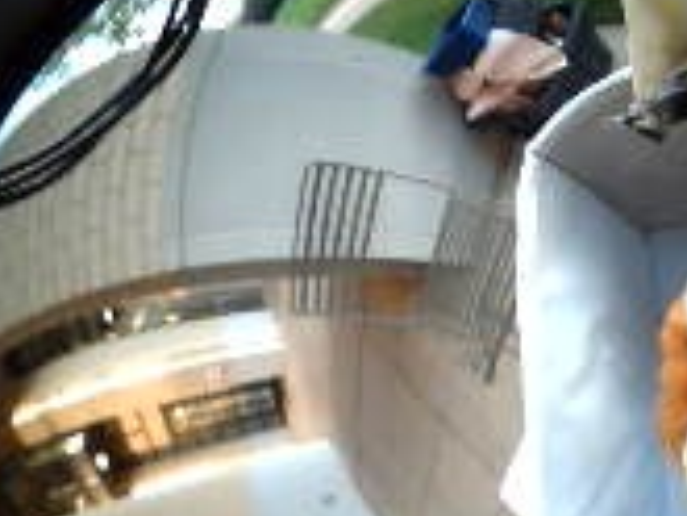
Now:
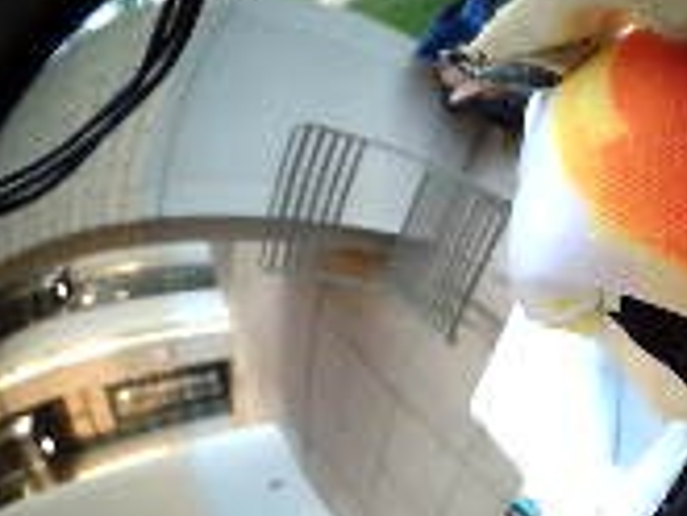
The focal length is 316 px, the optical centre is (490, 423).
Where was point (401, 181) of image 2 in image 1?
[426, 207]
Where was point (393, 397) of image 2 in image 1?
[438, 419]
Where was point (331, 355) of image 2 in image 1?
[376, 377]
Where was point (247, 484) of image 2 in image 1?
[300, 499]
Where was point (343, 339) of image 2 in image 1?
[387, 361]
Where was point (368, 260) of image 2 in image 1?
[403, 285]
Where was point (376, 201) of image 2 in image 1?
[403, 231]
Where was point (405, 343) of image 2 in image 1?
[447, 366]
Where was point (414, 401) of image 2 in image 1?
[459, 425]
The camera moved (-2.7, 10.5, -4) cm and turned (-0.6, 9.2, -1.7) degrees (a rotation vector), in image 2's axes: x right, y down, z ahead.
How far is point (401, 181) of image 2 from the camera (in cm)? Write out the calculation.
In image 1: (426, 207)
Lens distortion: too large to triangulate
Estimated depth ≈ 103.2 cm
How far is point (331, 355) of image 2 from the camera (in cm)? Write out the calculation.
In image 1: (376, 377)
Lens distortion: too large to triangulate
Estimated depth ≈ 231.9 cm
